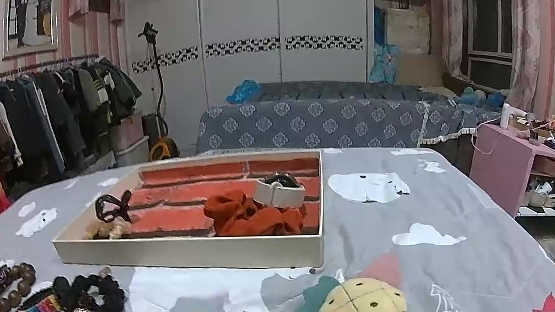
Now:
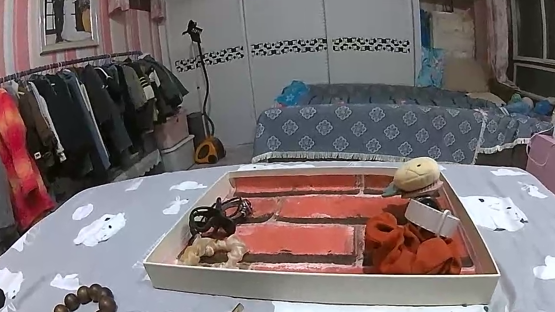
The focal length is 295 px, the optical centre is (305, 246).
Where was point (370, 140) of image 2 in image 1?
[309, 134]
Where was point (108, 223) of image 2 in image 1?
[43, 217]
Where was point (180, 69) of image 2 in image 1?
[137, 71]
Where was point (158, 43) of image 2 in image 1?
[116, 45]
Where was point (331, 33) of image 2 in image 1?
[284, 31]
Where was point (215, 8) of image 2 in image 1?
[172, 9]
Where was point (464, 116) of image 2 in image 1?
[405, 108]
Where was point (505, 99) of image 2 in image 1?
[457, 92]
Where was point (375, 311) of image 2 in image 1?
[208, 272]
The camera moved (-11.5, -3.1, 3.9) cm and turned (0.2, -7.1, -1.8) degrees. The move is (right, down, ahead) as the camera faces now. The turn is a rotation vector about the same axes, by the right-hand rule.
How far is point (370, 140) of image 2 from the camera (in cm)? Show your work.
Same point in image 1: (309, 134)
Lens distortion: too large to triangulate
Depth by eye ≈ 145.4 cm
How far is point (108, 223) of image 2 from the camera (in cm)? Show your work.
Same point in image 1: (43, 217)
Lens distortion: too large to triangulate
Depth by eye ≈ 41.3 cm
